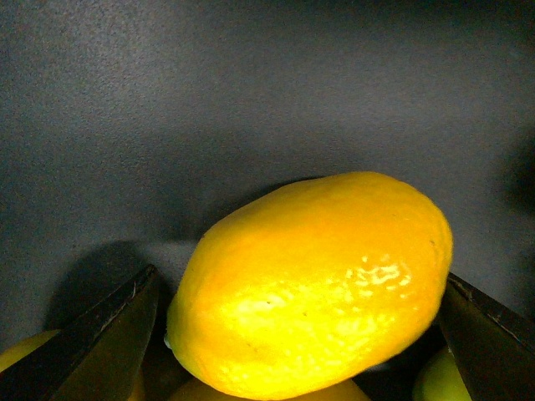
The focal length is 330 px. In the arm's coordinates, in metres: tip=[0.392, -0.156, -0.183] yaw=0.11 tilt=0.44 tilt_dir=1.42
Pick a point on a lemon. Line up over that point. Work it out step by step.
Lemon: pixel (309, 284)
Going straight down, the gripper lands at: (293, 279)
Gap right in the image ≈ -0.002 m
Gap up in the image ≈ 0.008 m
Image right, in the arm's axes = (cos(yaw), sin(yaw)) = (cos(0.11), sin(0.11)) = (0.994, 0.110)
Image up, in the arm's axes = (-sin(yaw), cos(yaw)) = (-0.110, 0.994)
Move = gap right × image right + gap up × image up = -0.002 × (0.994, 0.110) + 0.008 × (-0.110, 0.994) = (-0.003, 0.008) m
New position = tip + move = (0.392, -0.156) + (-0.003, 0.008) = (0.389, -0.148) m
Length of the move = √((-0.003)² + 0.008²) = 0.009 m
Already lined up (within 0.02 m)? 0.009 < 0.02, so yes
